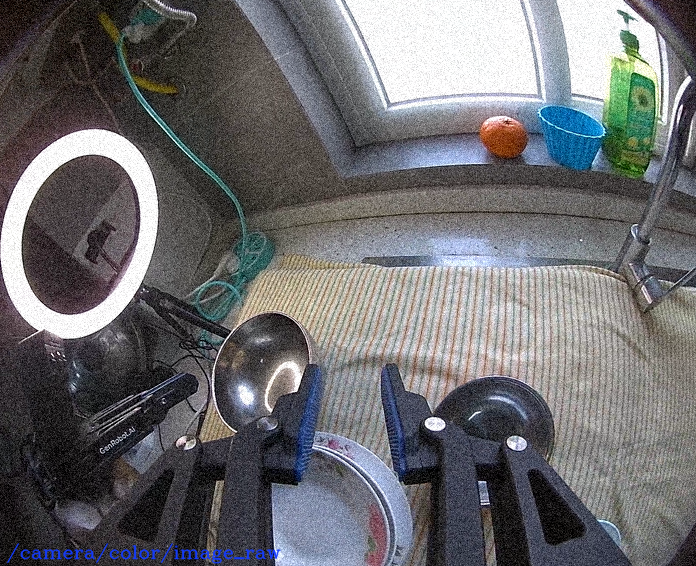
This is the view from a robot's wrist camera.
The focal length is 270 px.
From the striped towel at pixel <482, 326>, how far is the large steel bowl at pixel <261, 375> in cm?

26.7 centimetres.

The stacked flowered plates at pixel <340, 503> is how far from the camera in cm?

20.2 centimetres.

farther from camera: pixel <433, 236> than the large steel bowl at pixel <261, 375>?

Yep.

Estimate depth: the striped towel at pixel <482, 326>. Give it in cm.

27.6 centimetres.

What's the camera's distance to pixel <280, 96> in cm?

32.8 centimetres.

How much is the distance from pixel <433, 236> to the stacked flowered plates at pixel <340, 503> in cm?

38.6 centimetres.

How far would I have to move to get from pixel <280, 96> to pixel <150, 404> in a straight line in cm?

41.1 centimetres.

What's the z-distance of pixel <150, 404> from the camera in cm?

14.8 centimetres.

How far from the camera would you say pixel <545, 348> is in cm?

23.0 centimetres.

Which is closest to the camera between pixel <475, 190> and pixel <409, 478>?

Pixel <409, 478>.

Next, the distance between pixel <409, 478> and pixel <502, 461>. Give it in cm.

2.8 centimetres.

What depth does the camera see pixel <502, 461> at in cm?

5.6 centimetres.

